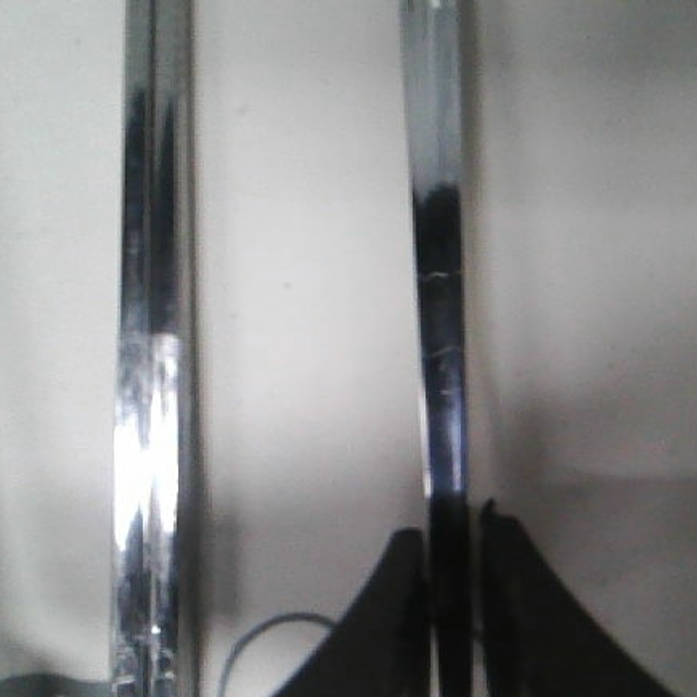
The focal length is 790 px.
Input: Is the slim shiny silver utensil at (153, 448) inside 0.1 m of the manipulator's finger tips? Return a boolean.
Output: true
